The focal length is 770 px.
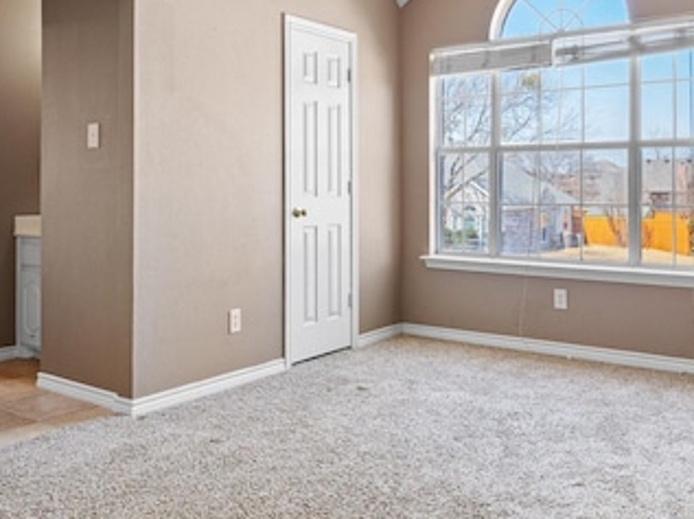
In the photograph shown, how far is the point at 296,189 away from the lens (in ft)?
14.8

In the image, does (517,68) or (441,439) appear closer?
(441,439)

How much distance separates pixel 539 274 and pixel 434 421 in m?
1.65

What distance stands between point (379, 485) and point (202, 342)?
145cm

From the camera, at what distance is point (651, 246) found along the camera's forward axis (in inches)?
182

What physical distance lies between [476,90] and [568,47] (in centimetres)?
70

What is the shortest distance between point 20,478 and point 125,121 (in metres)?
1.59

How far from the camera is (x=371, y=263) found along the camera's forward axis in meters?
5.20

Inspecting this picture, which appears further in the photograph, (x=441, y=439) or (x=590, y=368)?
(x=590, y=368)

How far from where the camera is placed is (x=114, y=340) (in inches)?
146

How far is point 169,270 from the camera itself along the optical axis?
149 inches

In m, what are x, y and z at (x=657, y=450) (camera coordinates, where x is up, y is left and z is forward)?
(-0.75, -1.25, 3.27)

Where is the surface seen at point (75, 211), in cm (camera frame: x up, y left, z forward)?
(25, 136, 381)

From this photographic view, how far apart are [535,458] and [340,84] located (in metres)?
2.64

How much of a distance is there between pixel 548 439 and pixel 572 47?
249 centimetres

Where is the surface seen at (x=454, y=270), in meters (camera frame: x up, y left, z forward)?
(-0.06, -0.72, 5.25)

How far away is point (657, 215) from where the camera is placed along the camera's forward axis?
4.58 m

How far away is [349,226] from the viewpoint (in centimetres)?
497

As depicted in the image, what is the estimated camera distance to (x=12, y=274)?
4.84 metres

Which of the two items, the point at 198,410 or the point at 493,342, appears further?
the point at 493,342

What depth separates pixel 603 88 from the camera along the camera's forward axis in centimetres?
466
